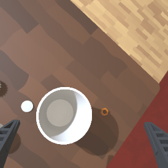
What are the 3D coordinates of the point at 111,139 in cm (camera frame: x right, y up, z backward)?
(5.1, -10.4, -32.1)

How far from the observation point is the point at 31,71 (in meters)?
0.303

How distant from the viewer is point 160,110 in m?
1.211

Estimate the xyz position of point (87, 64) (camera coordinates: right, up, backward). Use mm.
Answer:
(7, 38, -329)

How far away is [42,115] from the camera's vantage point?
24.9cm

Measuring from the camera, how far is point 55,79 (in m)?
0.311

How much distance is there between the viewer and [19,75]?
29.7cm

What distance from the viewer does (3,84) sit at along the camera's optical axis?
0.289 metres

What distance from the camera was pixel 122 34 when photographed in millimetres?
356

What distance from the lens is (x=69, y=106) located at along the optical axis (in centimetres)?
30.7

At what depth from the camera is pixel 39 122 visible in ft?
0.731
